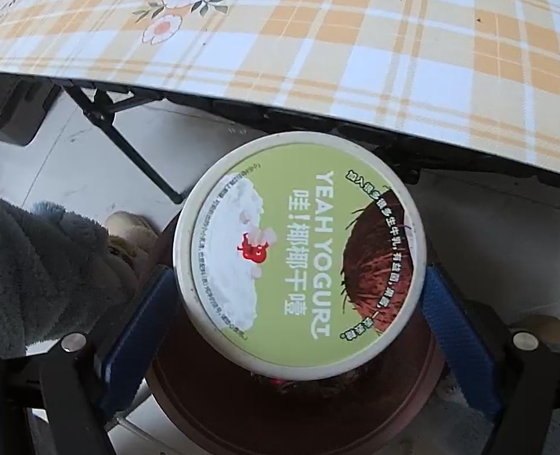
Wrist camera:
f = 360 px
- point <318, 56> depth value: 0.147 m.
- distance from point <531, 196> to point <136, 40>: 0.691 m.
- measured depth of point <153, 333>: 0.098 m.
- point <153, 333> / point <248, 314> distance: 0.029 m.
- depth to point <248, 314>: 0.107 m.
